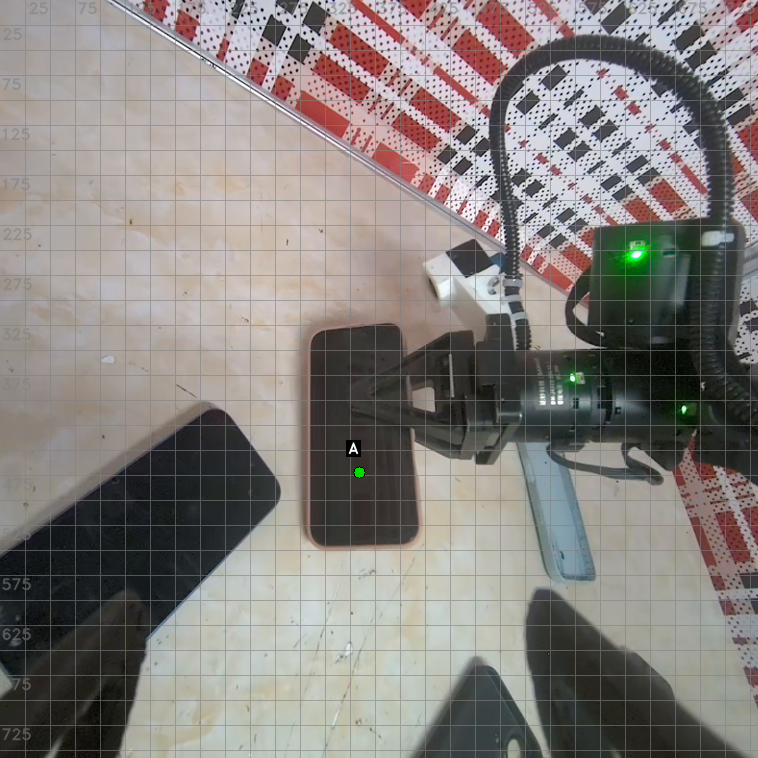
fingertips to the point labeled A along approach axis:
7 inches
